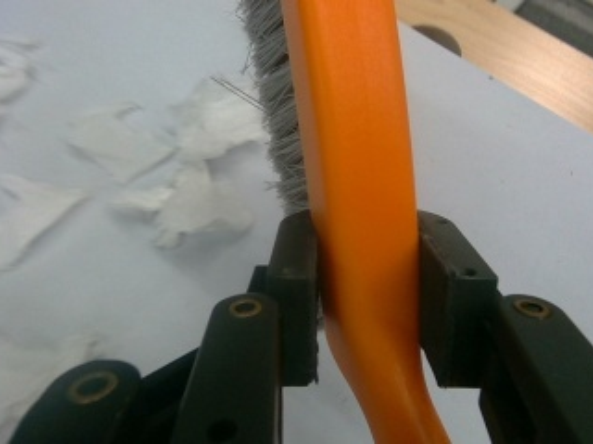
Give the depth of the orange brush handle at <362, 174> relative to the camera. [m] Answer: Around 0.084 m.
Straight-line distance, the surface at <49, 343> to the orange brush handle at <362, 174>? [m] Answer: roughly 0.174 m
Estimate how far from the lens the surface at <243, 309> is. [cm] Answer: It's roughly 7.4 cm from the lens.
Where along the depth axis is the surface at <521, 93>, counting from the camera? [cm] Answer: 26.2 cm from the camera.
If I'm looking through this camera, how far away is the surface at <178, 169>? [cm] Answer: That's 22.2 cm.
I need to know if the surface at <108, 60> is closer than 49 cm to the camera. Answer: yes
